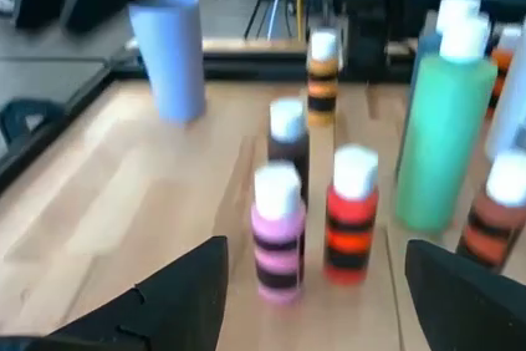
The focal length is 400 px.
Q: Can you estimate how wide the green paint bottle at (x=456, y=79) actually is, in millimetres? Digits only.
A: 49
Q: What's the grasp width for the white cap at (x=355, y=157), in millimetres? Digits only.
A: 25
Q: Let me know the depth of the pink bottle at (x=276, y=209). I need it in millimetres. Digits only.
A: 231
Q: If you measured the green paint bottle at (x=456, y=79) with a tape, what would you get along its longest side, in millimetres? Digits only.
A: 165
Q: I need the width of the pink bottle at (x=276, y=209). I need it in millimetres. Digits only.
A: 30
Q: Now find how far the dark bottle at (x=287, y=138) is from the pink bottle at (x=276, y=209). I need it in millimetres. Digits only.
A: 87
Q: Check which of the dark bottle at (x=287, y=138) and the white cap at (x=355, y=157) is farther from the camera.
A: dark bottle
